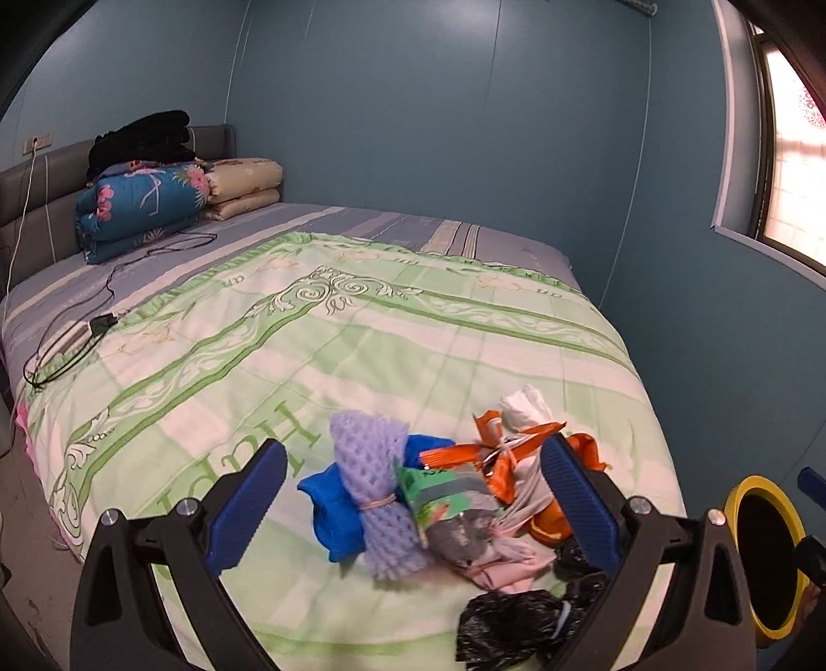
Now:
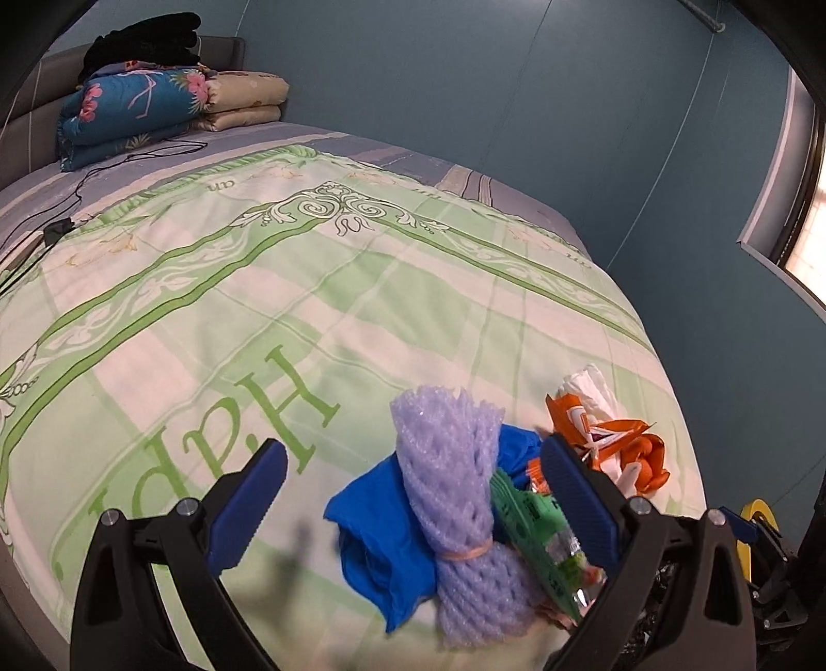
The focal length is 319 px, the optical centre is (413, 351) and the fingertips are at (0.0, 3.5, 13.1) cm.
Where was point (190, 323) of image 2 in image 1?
[222, 391]
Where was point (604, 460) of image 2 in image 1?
[523, 457]
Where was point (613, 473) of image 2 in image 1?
[525, 466]
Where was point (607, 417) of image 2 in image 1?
[536, 425]
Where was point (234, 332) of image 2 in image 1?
[252, 395]
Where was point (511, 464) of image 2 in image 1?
[415, 457]
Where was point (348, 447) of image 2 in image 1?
[323, 458]
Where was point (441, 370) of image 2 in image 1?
[397, 407]
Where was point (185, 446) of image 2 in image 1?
[222, 463]
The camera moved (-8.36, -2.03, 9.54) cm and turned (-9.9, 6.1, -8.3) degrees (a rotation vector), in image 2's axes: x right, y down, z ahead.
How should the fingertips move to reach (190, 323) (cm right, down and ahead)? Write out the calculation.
In image 1: (222, 391)
Lens distortion: too large to triangulate
Depth by eye ~ 21.6 cm
Right of the camera ~ -18.5 cm
Down from the camera ~ -2.3 cm
Offset = (right, down, depth) - fingertips = (-18.5, -2.3, 21.6) - (0.0, 3.5, 13.1) = (-18.5, -5.8, 8.5) cm
Would the fingertips close on that exact spot? no
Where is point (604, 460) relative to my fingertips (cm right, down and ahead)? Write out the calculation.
In image 1: (523, 457)
Lens distortion: too large to triangulate
Depth by eye ~ 19.6 cm
Right of the camera ~ 14.3 cm
Down from the camera ~ 8.1 cm
Offset = (right, down, depth) - fingertips = (14.3, 8.1, 19.6) - (0.0, 3.5, 13.1) = (14.3, 4.6, 6.5) cm
Would the fingertips close on that exact spot? no
